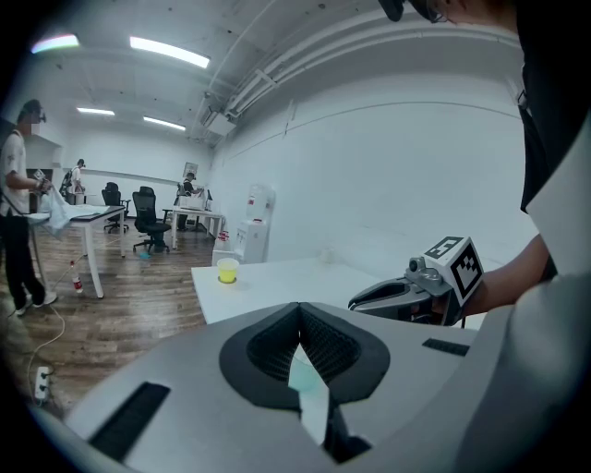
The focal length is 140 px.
I want the one farther from the camera, the spot at <171, 258> or the cup. (Use none if it's out of view.)

the spot at <171, 258>

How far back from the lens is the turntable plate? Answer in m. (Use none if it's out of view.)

none

Which of these two is further from the camera: the spot at <404, 217>, the spot at <187, 250>?

the spot at <187, 250>

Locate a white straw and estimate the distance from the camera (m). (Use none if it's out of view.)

none

Tell me which of the spot at <208, 219> and the spot at <355, 164> is more distant from the lens.

the spot at <208, 219>

